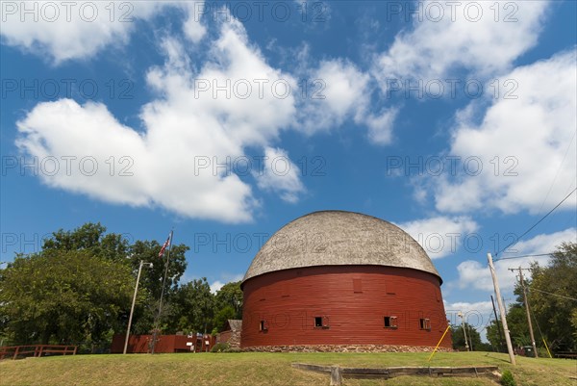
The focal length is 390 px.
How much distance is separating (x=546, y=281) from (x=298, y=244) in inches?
1266

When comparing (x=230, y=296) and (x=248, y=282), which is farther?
(x=230, y=296)

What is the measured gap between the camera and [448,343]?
111 ft

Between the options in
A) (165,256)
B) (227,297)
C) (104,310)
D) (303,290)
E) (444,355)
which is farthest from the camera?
(227,297)

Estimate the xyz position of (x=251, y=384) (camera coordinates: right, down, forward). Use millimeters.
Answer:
(-1648, 8518, 17359)

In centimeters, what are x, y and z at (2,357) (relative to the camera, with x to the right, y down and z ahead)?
(-2085, 1198, 2842)

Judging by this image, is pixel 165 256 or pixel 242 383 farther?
pixel 165 256

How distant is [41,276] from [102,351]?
1868cm

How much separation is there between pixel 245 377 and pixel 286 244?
57.1ft

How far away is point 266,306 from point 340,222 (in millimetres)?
9881

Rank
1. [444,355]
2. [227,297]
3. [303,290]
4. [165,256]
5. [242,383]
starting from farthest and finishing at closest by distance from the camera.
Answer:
[227,297], [165,256], [303,290], [444,355], [242,383]

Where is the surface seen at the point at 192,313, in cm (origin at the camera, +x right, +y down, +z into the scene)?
(-1346, 1691, 5488)

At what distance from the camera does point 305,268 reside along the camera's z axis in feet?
103

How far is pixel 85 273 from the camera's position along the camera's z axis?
35125 mm

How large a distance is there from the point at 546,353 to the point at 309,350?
3332cm

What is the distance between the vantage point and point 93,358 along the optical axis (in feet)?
76.6

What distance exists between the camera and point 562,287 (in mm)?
42875

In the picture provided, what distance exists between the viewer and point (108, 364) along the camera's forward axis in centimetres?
2159

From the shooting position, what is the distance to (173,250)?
5303 cm

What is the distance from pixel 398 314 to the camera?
1190 inches

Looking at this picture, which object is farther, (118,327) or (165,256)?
(165,256)

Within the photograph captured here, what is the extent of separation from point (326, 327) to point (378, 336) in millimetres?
3884

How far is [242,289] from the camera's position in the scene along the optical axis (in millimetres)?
38750
